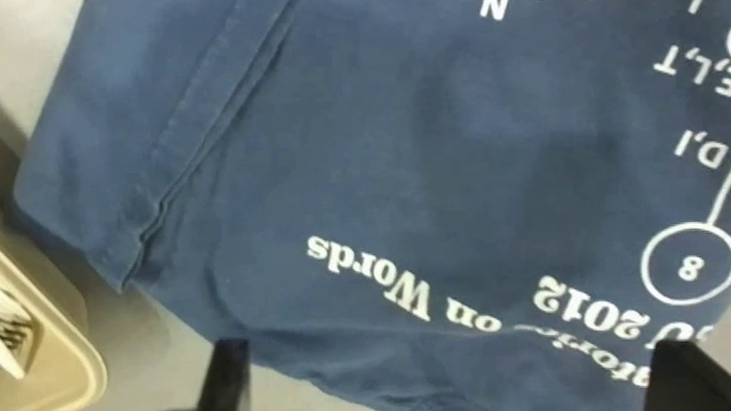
Quick one: the beige tray located at 58,388 or pixel 670,272, which is farther out from the camera?

beige tray located at 58,388

What's the z-distance of the blue cloth located at 401,146 from the camera in inches? Just the number.

9.9

How far off is the beige tray located at 58,388 from the blue cloth located at 401,146 in inches? Just the number.

8.0

